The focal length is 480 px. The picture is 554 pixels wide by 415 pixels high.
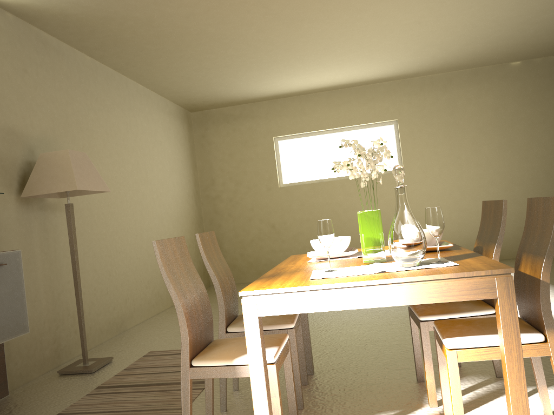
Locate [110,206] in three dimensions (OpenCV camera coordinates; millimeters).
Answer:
(-1815, -9, 5216)

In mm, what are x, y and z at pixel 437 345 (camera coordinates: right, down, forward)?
(772, 666, 2310)

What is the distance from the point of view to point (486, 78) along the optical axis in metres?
7.39

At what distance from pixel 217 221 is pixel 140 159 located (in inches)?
92.4

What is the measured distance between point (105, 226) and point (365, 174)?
3575 millimetres

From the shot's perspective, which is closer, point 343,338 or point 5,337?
point 5,337

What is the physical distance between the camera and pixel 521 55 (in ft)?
23.1

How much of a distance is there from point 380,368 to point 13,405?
2.46 meters

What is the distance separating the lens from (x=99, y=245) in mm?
4926

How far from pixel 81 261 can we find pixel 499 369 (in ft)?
12.0

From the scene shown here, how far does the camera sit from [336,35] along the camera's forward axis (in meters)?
5.37

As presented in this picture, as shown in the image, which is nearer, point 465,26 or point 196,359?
point 196,359

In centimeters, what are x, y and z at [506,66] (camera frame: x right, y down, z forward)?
(351, -215, 734)

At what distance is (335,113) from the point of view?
7.79 m

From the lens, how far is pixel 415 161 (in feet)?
24.9

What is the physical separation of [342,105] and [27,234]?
531 cm

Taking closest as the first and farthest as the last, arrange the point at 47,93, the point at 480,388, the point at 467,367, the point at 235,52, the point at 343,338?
the point at 480,388 → the point at 467,367 → the point at 343,338 → the point at 47,93 → the point at 235,52

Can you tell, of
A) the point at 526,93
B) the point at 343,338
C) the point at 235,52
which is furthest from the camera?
the point at 526,93

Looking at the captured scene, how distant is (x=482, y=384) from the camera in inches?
105

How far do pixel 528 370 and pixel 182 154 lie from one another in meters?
5.90

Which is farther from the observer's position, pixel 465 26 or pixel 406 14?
pixel 465 26

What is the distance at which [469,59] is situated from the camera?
6901mm

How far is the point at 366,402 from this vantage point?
103 inches
